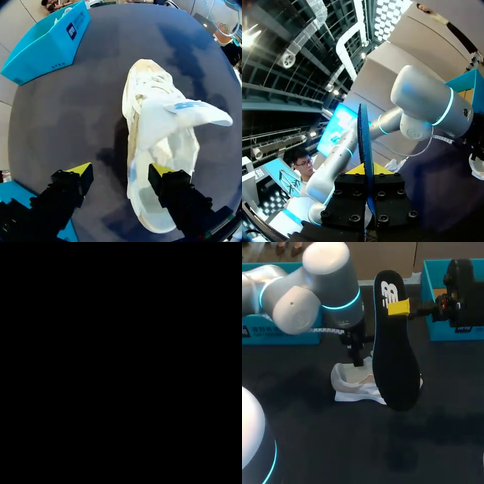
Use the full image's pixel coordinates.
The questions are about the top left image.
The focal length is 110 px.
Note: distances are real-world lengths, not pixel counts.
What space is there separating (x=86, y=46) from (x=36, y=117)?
0.900 feet

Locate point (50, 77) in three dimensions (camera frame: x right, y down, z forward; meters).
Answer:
(-0.229, -0.143, 0.269)

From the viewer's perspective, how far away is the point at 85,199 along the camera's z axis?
0.185 metres

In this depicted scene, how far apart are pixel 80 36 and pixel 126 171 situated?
0.453 m

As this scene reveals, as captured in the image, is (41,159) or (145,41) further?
(145,41)

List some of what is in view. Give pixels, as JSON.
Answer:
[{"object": "shoe", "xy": [160, 121]}]

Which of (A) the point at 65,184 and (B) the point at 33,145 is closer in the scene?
(A) the point at 65,184

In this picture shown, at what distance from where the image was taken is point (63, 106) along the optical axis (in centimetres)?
23.8

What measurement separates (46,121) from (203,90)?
42.6 centimetres

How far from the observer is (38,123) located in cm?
23.8

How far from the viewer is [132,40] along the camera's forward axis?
0.875 feet

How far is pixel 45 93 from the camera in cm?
25.7

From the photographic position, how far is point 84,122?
22.3 cm

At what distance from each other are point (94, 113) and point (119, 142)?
0.267ft

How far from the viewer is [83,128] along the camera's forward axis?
221mm

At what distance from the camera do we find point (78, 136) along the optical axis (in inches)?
8.58

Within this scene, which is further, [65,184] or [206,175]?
[206,175]

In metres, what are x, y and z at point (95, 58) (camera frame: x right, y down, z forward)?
(-0.071, -0.177, 0.261)
